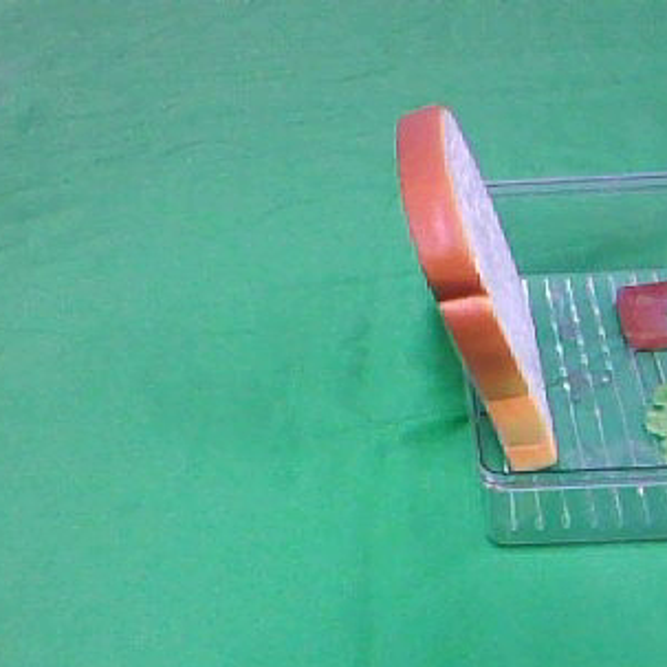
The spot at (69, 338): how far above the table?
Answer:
approx. 0.000 m
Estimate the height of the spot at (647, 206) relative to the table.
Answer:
approx. 0.035 m
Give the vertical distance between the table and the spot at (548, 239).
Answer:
approx. 0.019 m
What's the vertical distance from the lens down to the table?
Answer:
approx. 0.356 m
